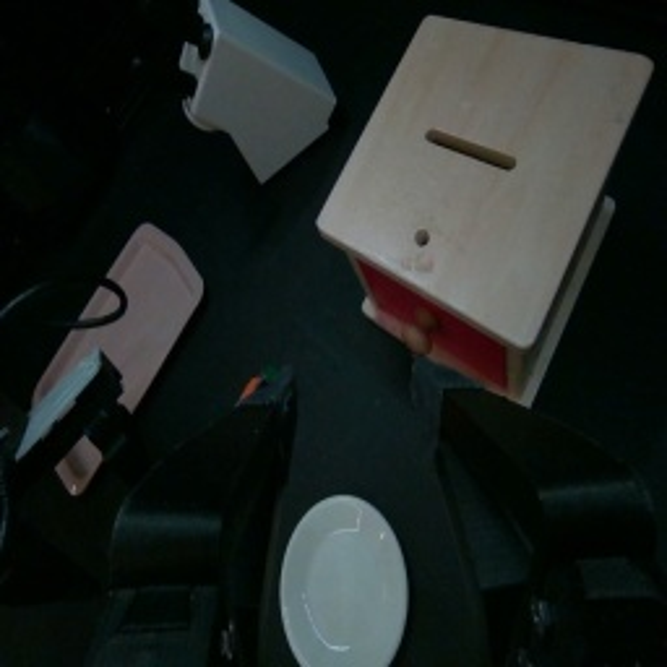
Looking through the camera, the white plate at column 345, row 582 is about 30.6 centimetres away.
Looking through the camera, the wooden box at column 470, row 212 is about 23.2 centimetres away.
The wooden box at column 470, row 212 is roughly 19.8 centimetres across.
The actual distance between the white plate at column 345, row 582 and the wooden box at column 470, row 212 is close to 21.7 centimetres.
